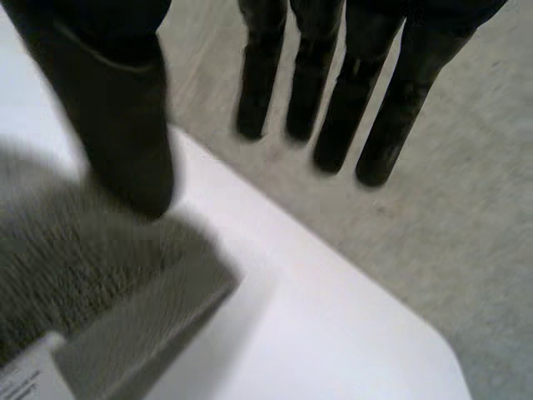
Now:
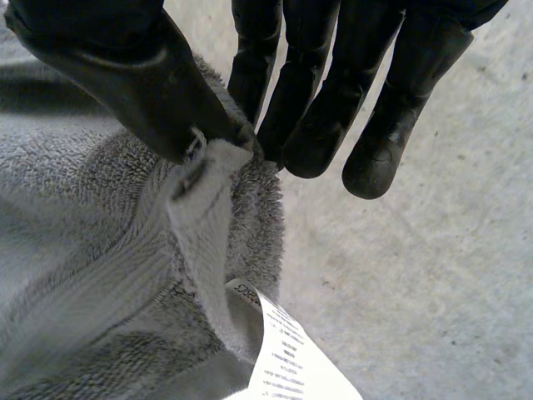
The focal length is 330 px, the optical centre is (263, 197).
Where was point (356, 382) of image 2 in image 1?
[431, 319]
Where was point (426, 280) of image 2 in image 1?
[511, 185]
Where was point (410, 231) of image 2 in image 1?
[483, 127]
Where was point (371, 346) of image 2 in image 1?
[445, 275]
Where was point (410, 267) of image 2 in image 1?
[488, 173]
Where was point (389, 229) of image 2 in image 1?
[456, 130]
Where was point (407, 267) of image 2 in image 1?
[484, 173]
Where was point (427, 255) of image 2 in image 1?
[509, 154]
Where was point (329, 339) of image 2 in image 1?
[393, 275]
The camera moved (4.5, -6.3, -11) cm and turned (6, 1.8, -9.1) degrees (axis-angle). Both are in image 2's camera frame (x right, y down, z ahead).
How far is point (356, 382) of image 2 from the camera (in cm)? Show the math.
In image 1: (431, 319)
Lens distortion: small
With the camera's turn undone = (431, 319) rotated by (-6, -1.8, 9.1) degrees = (401, 383)
Parallax in x = 401 − 356 = 45 px
Pixels from centre = 401 − 263 = 138 px
Depth = (focal length × move right − pixels from centre × move ahead) ÷ parallax = (330 × 4.5 − 138 × (-11)) ÷ 45 = (1485 − (-1518)) ÷ 45 = 3003 ÷ 45 = 66.7 cm
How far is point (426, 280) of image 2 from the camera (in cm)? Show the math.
In image 1: (511, 185)
Lens distortion: small
With the camera's turn undone = (511, 185) rotated by (-6, -1.8, 9.1) degrees = (493, 257)
Parallax in x = 493 − 426 = 67 px
Pixels from centre = 493 − 263 = 230 px
Depth = (focal length × move right − pixels from centre × move ahead) ÷ parallax = (330 × 4.5 − 230 × (-11)) ÷ 67 = (1485 − (-2530)) ÷ 67 = 4015 ÷ 67 = 59.9 cm
